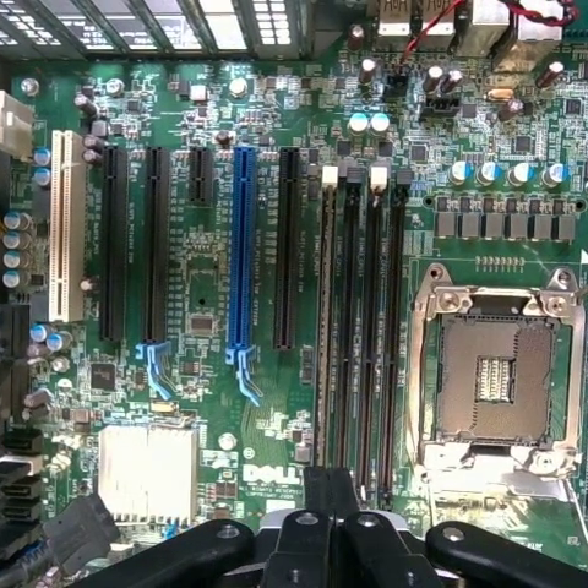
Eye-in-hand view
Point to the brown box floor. Not in view.
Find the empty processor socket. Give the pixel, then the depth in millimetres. [499, 379], 219 mm
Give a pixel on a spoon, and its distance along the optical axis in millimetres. Can't see any spoon.
